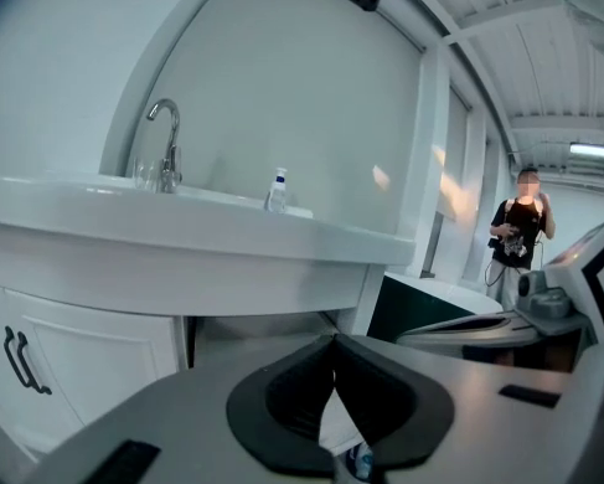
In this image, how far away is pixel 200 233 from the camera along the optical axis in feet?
0.553

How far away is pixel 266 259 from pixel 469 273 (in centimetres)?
286.2

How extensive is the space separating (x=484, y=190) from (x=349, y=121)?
2.396 metres

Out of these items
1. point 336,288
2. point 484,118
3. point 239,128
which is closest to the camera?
point 336,288

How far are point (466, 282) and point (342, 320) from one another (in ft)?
8.678

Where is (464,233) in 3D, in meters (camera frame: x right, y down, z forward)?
(1.649, -0.099, 1.477)

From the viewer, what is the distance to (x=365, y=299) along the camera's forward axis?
32.0 cm

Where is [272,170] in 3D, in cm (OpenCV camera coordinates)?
(-13.4, -30.9, 79.4)

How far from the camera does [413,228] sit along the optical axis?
107.7 cm

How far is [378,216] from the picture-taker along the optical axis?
1089 mm

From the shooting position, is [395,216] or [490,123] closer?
[395,216]

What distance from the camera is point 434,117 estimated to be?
960mm

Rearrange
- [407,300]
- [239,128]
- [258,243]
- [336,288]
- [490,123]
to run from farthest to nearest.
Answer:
1. [490,123]
2. [239,128]
3. [407,300]
4. [336,288]
5. [258,243]

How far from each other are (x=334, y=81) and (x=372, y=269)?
3.376 feet

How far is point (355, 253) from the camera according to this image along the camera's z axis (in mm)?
242

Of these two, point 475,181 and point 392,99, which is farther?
point 475,181

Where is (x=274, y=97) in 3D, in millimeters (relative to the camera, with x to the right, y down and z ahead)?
(-141, -642, 727)

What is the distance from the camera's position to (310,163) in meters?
0.855

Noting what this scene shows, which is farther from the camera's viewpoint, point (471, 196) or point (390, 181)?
point (471, 196)

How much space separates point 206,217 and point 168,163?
1.396 feet

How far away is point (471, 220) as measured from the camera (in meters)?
1.416

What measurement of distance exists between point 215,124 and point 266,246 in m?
0.741

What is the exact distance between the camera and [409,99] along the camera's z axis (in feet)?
3.367
